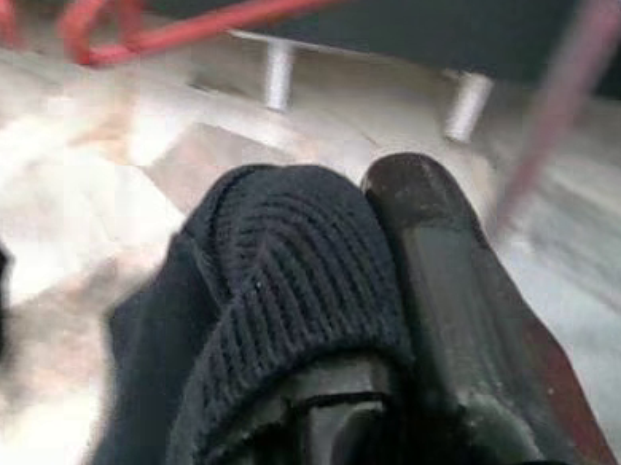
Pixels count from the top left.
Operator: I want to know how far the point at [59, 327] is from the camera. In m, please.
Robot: roughly 0.955 m
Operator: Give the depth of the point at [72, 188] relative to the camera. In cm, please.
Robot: roughly 114.6 cm
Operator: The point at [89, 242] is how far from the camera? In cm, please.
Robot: roughly 106.8 cm
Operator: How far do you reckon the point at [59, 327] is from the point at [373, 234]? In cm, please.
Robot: roughly 97.6 cm
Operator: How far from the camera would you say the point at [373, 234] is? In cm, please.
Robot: roughly 7.0 cm
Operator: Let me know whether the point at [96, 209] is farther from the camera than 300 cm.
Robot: no
